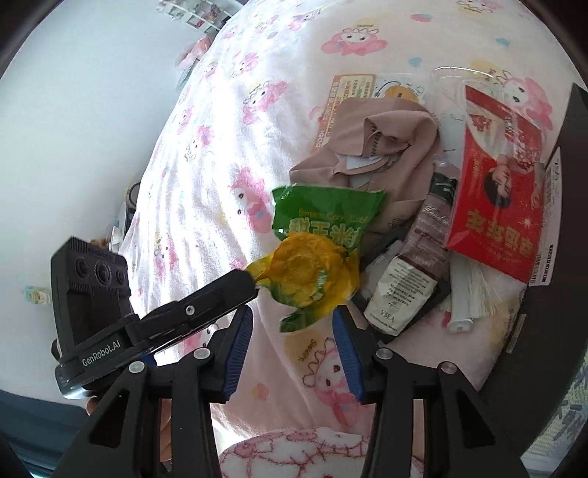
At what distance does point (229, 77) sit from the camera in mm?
404

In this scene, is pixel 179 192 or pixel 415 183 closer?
pixel 415 183

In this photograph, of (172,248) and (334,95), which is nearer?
(334,95)

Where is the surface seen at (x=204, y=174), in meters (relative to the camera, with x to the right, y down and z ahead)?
(-0.152, -0.134, 0.359)

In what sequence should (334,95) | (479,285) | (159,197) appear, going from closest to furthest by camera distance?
(479,285) < (334,95) < (159,197)

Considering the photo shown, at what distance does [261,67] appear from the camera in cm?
33.2

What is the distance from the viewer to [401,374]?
0.213 ft

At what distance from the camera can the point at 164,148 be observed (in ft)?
1.838

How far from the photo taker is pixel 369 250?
17.7 cm

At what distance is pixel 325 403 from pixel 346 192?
0.655ft

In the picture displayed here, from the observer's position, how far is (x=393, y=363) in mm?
71

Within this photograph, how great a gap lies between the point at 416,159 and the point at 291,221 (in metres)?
0.118

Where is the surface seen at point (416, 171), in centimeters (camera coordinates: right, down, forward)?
(10.4, -6.6, 15.8)

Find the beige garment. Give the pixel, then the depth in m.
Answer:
(382, 147), 0.171 m

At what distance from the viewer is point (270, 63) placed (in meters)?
0.318

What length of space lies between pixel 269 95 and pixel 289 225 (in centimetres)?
25.8

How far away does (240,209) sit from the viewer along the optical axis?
0.292 metres

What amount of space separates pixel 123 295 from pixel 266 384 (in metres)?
0.189
